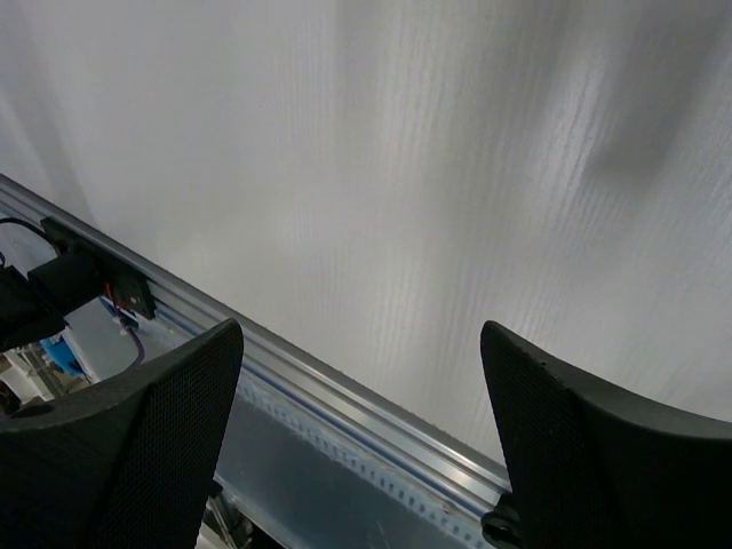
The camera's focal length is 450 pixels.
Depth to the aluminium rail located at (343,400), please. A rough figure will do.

38 centimeters.

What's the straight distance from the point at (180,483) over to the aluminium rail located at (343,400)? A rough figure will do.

29 centimeters.

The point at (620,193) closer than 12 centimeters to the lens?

No.

